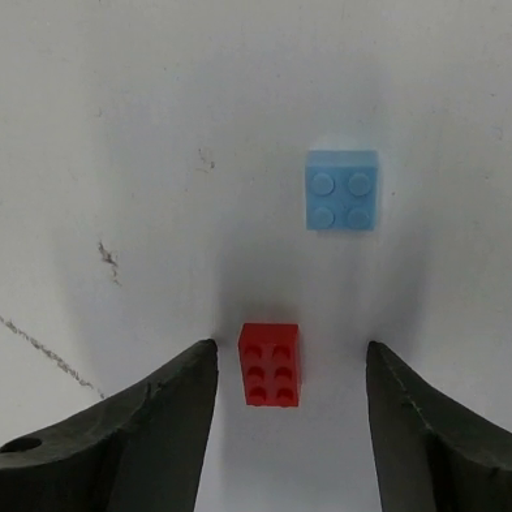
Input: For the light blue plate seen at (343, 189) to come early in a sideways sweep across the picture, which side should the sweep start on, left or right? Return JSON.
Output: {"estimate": "right"}
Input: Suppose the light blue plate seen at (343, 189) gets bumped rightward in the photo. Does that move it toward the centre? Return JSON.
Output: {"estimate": "no"}
